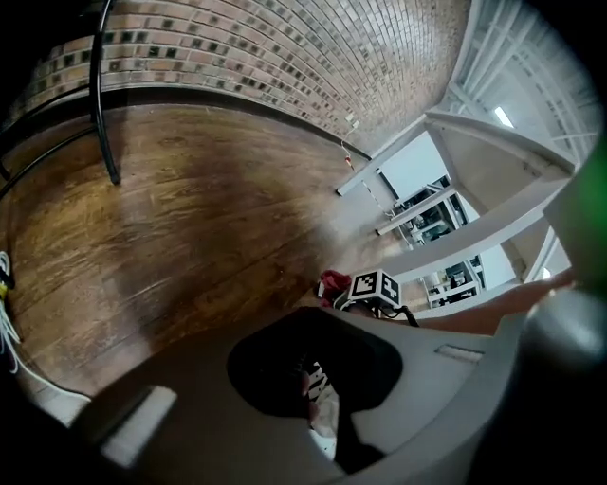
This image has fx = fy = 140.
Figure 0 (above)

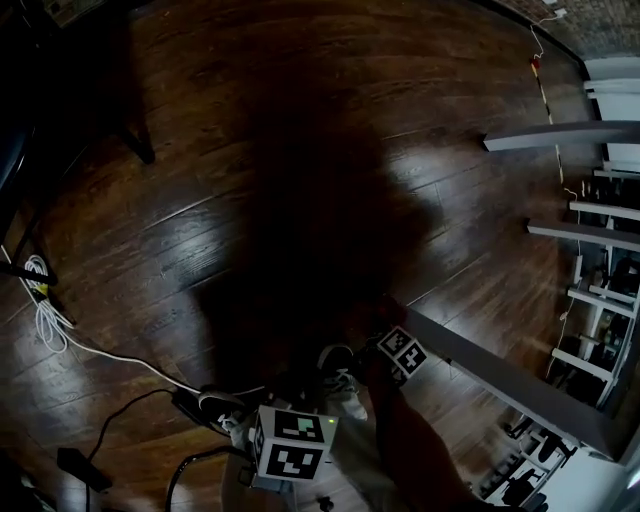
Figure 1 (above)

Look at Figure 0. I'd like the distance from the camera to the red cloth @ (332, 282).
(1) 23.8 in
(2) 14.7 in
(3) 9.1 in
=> 2
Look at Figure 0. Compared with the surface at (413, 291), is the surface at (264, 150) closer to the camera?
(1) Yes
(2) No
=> 1
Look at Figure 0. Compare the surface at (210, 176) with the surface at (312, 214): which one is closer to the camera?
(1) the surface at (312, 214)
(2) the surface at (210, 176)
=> 2
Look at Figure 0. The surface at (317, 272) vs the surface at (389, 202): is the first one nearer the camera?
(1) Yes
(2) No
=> 1
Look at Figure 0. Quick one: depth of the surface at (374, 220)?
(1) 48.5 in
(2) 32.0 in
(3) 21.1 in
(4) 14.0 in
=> 1
